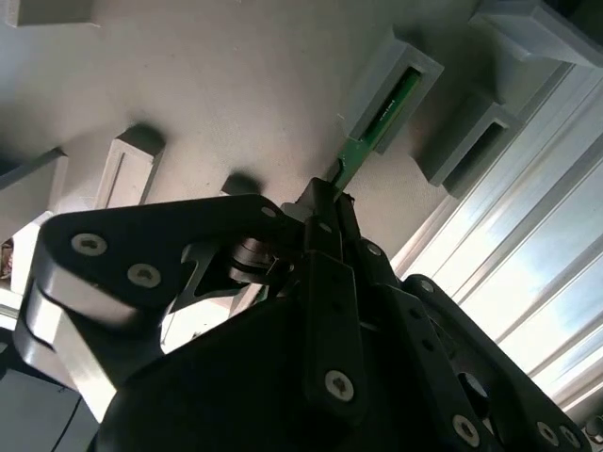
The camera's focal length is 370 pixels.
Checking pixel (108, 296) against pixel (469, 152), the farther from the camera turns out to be pixel (469, 152).
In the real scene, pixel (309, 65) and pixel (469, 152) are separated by 7 centimeters, point to point.
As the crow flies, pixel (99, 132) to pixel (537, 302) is 24 centimeters.
